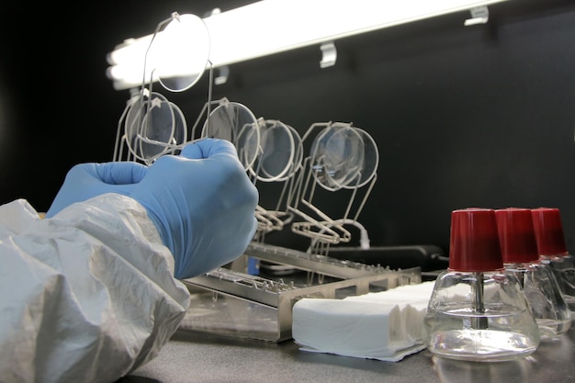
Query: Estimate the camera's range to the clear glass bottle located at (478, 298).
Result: Estimated at 48.2 cm.
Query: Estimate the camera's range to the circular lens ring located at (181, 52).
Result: Estimated at 61.3 cm.
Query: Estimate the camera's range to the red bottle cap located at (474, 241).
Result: Estimated at 46.9 cm.
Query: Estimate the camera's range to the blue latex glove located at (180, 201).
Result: Estimated at 49.2 cm.
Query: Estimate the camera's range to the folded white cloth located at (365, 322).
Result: Estimated at 48.4 cm.
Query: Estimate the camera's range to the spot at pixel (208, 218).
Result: Estimated at 50.5 cm.
